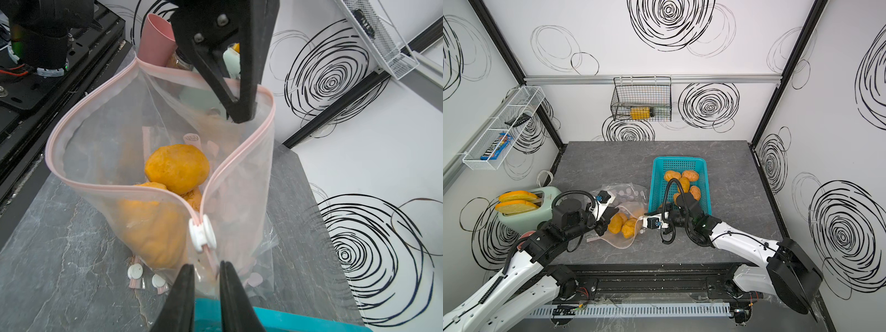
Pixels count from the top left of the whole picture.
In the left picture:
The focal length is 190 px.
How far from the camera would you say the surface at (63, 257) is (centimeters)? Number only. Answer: 18.4
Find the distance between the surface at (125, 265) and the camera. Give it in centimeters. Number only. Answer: 21.7
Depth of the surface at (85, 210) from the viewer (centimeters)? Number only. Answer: 21.7
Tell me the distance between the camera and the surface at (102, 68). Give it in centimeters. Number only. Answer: 36.5
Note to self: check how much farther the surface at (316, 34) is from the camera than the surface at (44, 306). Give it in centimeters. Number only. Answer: 39.9
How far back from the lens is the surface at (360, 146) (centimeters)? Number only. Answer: 65.0
